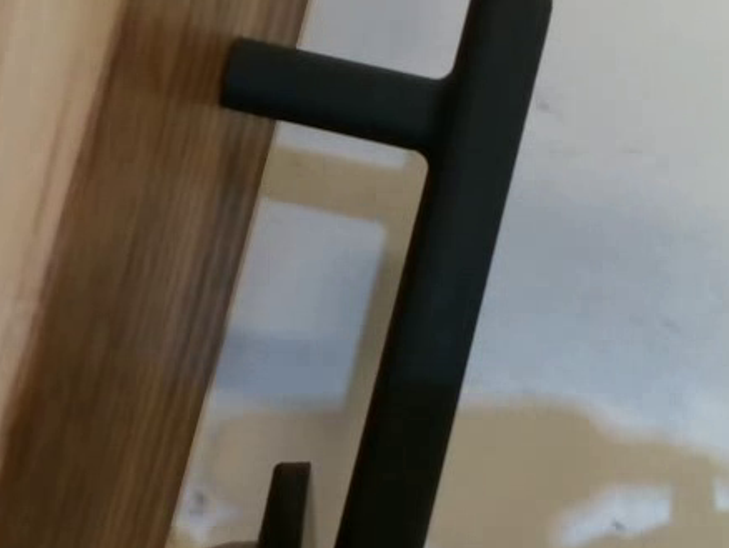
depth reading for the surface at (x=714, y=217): 24.3 centimetres
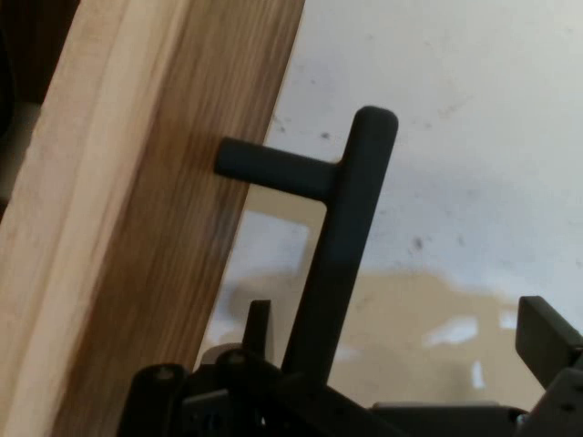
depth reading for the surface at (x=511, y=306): 22.7 centimetres
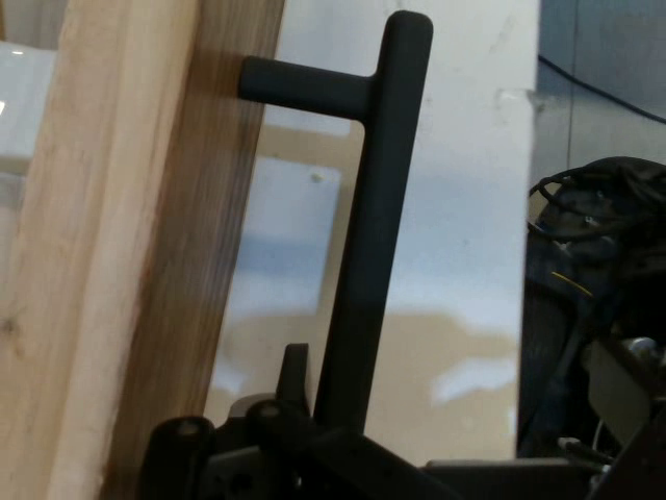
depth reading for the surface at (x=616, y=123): 82.3 centimetres
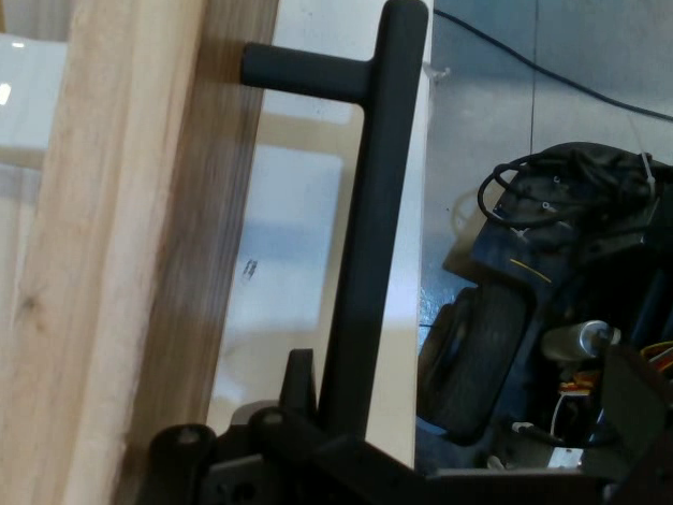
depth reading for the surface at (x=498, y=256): 68.1 centimetres
